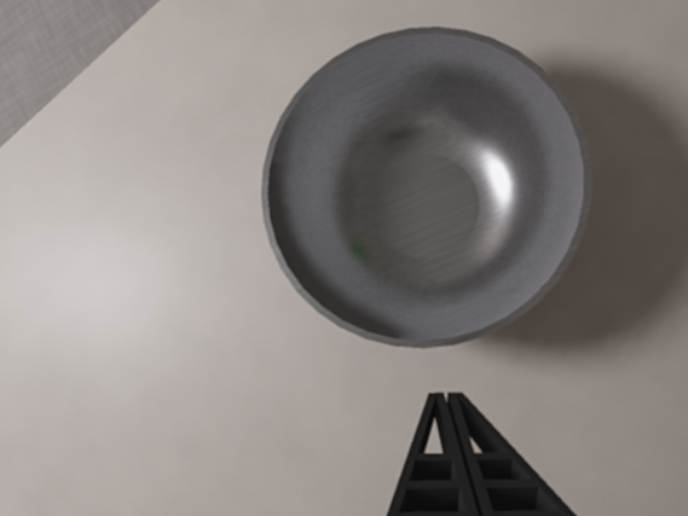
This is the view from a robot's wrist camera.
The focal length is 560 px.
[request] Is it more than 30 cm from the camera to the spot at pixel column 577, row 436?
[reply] No
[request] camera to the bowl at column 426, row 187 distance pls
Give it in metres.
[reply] 0.27 m
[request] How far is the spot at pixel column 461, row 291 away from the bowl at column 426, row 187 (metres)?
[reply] 0.05 m
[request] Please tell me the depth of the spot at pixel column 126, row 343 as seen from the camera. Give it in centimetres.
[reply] 30 cm
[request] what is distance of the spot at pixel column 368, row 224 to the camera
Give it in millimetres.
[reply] 277 mm
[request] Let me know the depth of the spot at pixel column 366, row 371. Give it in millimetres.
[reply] 273 mm
